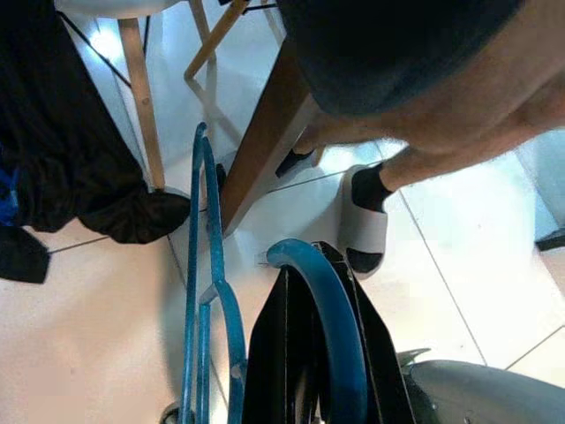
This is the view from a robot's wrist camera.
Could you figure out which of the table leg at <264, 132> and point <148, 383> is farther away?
point <148, 383>

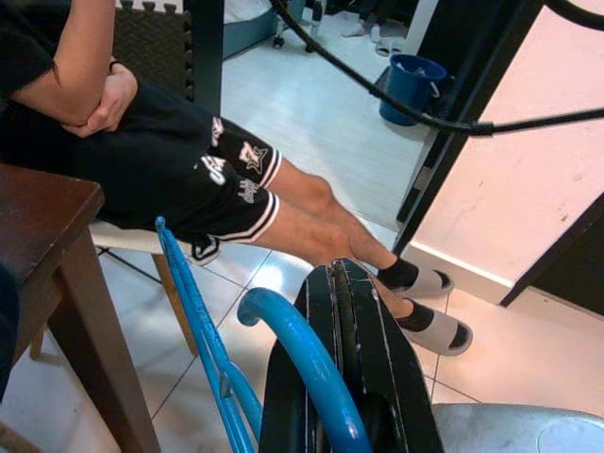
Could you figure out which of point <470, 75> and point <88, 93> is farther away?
point <470, 75>

